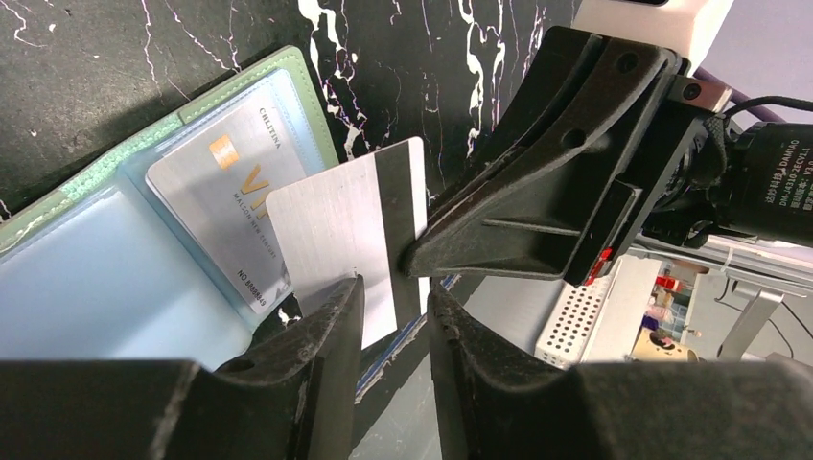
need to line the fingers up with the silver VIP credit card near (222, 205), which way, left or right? left
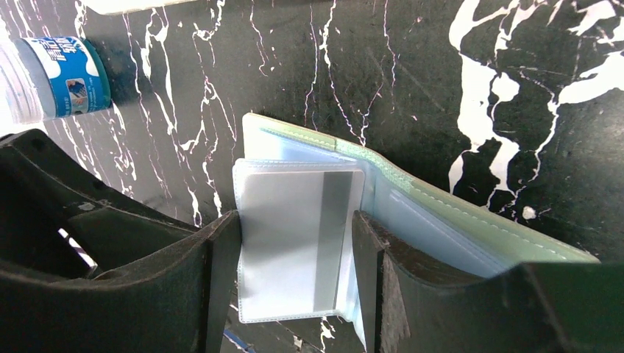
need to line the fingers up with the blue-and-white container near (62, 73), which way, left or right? left
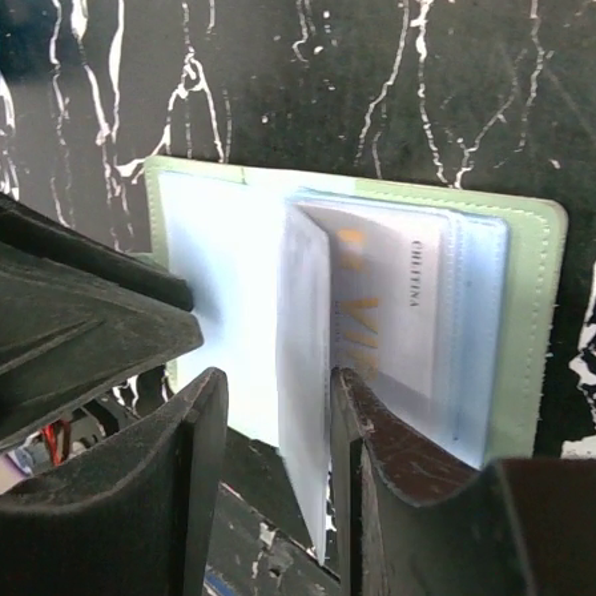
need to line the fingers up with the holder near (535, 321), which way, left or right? right
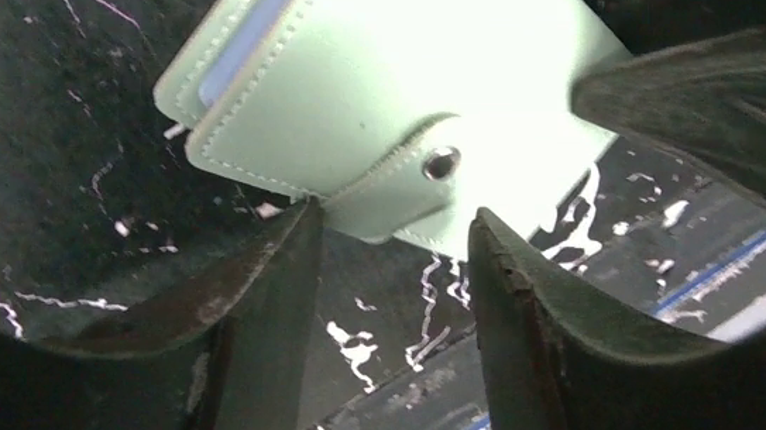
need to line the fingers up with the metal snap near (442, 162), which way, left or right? right
